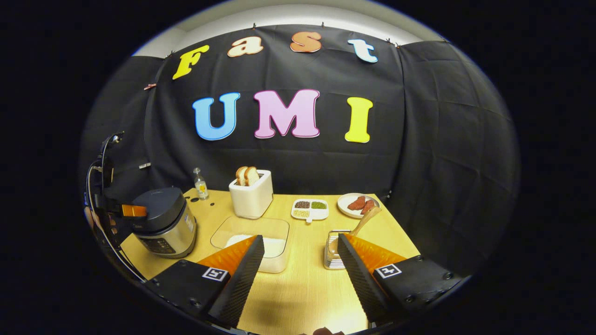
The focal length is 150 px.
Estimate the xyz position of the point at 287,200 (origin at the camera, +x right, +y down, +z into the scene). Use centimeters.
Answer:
(-5.6, 16.8, 73.7)

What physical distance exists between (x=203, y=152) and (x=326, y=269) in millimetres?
934

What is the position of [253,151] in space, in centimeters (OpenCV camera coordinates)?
(-25.6, -13.0, 82.6)

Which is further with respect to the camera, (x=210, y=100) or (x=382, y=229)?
(x=210, y=100)

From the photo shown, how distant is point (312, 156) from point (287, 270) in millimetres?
676

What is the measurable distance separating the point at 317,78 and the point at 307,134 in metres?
0.40

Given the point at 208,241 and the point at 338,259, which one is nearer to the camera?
the point at 338,259

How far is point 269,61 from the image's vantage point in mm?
642

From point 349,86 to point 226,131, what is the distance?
797mm

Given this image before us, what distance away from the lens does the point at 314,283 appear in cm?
27.7

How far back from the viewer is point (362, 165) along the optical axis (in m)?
0.89

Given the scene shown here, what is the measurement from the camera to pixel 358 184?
3.046ft

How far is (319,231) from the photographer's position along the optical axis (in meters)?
0.50

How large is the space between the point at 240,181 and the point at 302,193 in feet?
1.51

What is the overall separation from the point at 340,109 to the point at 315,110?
0.487 feet

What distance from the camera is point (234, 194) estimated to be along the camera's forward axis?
1.763 ft

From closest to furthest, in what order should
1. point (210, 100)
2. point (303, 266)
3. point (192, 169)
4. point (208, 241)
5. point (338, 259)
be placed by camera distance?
point (338, 259)
point (303, 266)
point (208, 241)
point (210, 100)
point (192, 169)

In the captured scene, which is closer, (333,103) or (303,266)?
(303,266)

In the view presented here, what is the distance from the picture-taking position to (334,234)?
0.38 metres

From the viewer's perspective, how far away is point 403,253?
326mm

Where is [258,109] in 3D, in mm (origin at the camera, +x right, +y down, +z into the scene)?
(-225, -394, 746)

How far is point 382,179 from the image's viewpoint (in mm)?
931

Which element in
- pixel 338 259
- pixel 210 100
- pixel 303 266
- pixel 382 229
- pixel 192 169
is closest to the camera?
pixel 338 259
